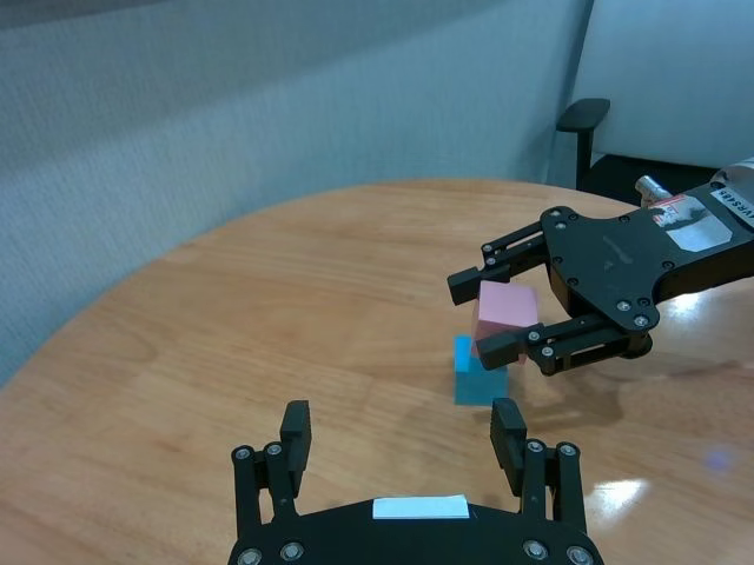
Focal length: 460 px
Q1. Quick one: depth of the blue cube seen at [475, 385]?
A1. about 10.6 inches

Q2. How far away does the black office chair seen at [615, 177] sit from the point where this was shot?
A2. about 46.0 inches

